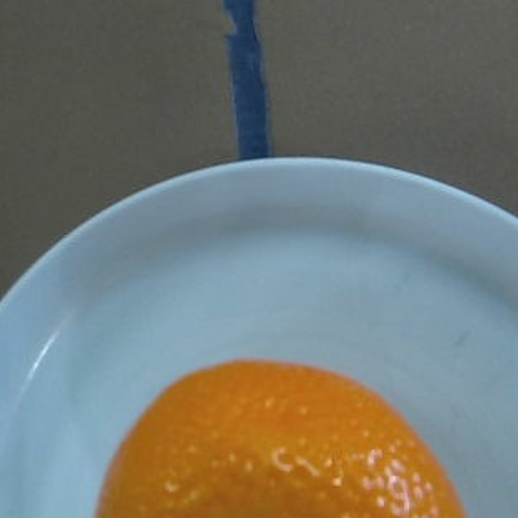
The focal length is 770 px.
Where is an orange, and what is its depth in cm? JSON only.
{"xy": [262, 461], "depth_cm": 15.8}
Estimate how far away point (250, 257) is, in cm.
20.0
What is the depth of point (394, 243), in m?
0.191
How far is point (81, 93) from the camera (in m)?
0.228
